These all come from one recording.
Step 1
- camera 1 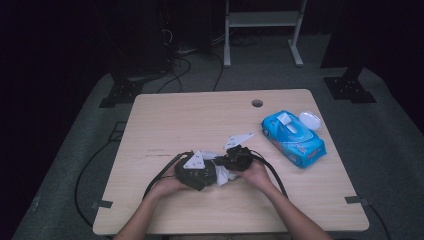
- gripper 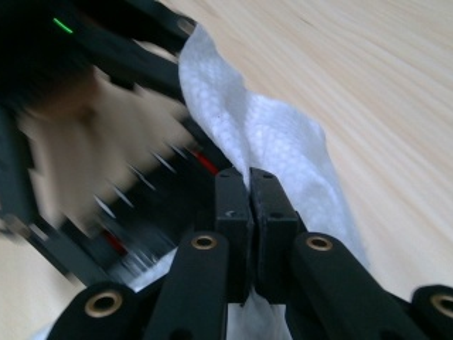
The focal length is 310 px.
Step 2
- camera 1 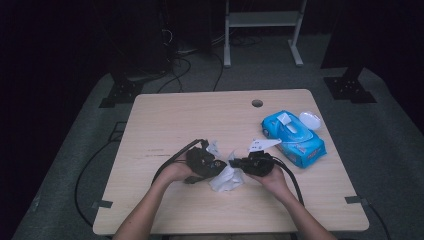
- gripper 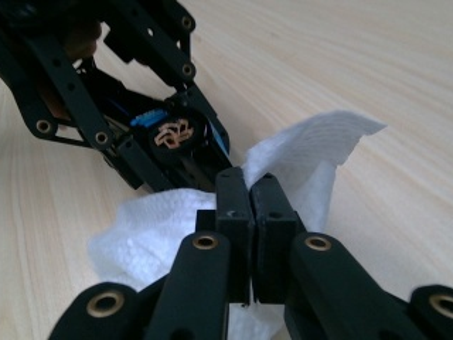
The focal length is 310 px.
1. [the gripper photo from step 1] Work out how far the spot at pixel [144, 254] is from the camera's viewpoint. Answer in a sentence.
The spot at pixel [144, 254] sits about 10.6 cm away.
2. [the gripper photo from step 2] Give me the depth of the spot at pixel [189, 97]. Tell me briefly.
Roughly 14.9 cm from the viewpoint.
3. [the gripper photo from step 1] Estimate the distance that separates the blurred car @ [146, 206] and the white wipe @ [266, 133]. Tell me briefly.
Best guess: 5.5 cm.
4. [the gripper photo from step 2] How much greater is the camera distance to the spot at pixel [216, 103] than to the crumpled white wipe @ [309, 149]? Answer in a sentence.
It's 12.5 cm deeper.
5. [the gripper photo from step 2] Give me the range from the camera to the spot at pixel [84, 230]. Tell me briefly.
About 18.2 cm from the camera.
